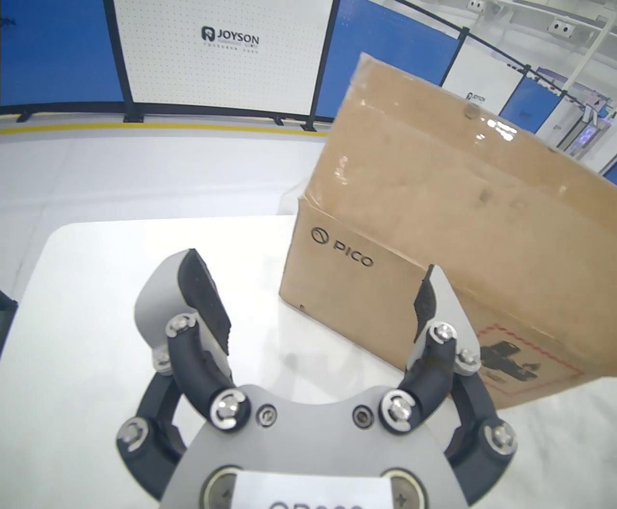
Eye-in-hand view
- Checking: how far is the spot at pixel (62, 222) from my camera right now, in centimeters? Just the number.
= 100.6
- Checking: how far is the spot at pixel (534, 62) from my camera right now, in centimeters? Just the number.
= 339.3
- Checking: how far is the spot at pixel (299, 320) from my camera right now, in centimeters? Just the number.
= 31.4
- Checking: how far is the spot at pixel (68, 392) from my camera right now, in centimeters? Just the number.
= 20.6
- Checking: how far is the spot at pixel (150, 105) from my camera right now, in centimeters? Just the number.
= 166.3
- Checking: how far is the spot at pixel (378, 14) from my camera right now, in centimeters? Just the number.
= 173.9
